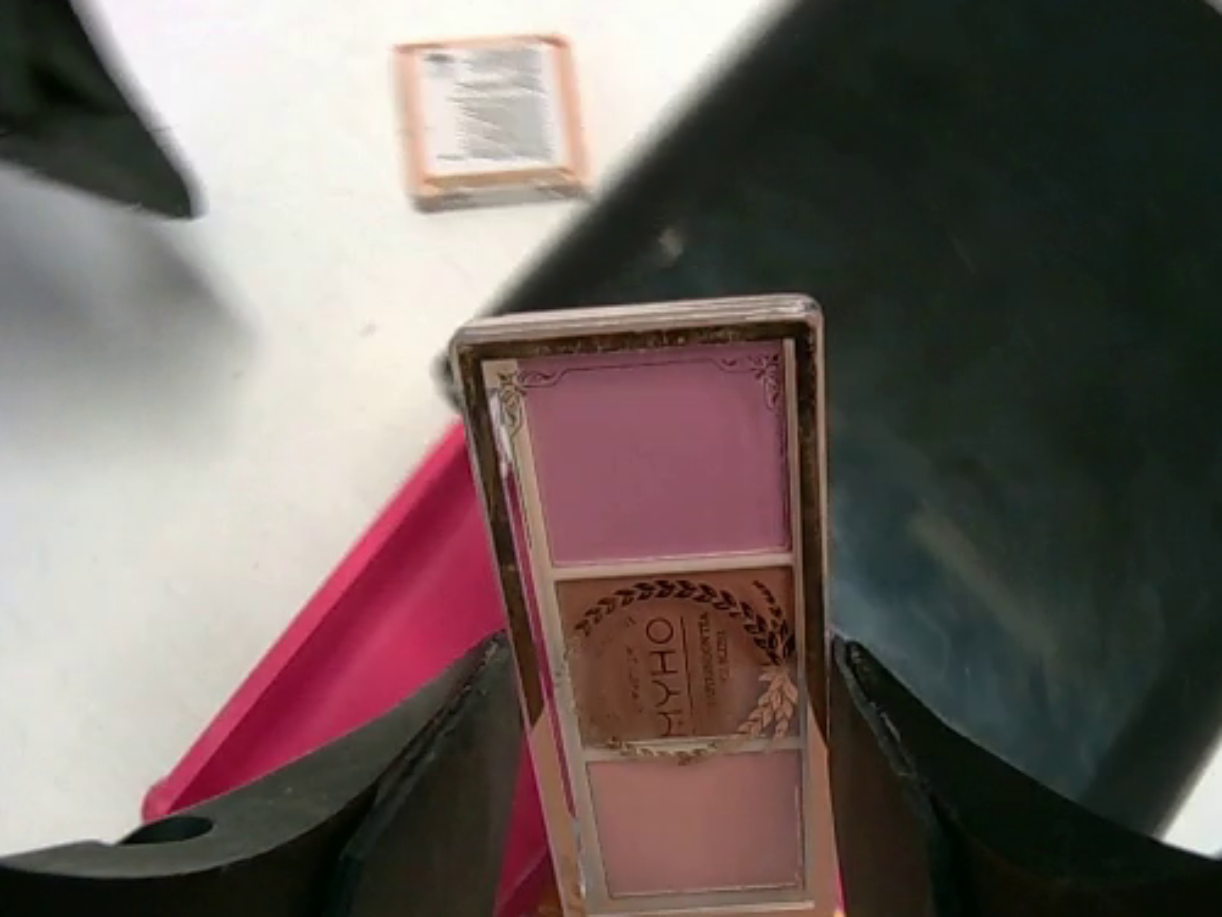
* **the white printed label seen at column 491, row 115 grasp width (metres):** 0.056
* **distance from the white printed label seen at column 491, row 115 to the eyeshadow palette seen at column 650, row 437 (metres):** 0.318
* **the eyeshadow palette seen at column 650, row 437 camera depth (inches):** 5.2
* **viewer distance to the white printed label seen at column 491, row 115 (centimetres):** 39.1
